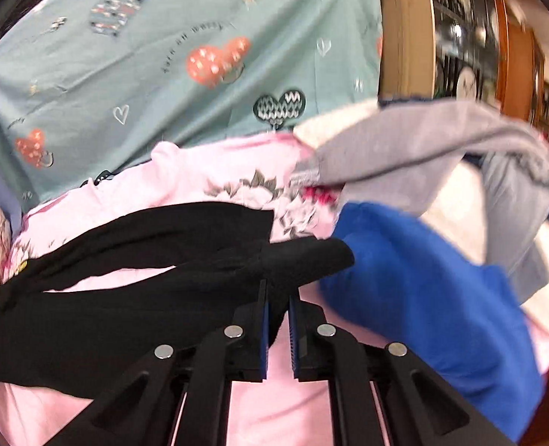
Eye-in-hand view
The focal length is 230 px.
(1) Say how much deeper pixel (x=252, y=96) sits than pixel (x=177, y=75). Use cm. Roughly is fine. Just the number.
Solution: 11
(2) how far behind pixel (x=442, y=354), depth-wise, is pixel (x=152, y=146)? Use cm. Roughly is fine. Just the number.
Solution: 36
(3) From the camera's point of view, is pixel (x=188, y=120) or pixel (x=324, y=191) farther away?
Solution: pixel (x=188, y=120)
(4) Measure the straight-line distance from pixel (x=188, y=120) to pixel (x=177, y=75). Use cm. Roughly is fine. Just the number.
Solution: 12
(5) From this vantage point, how far off is pixel (x=306, y=218)? Use cm. Roughly is fine. Just the number.
Solution: 38
(6) How far apart are pixel (x=152, y=146) and pixel (x=324, y=191) in real space, point to point? Use cm. Roughly is fine. Just the number.
Solution: 43
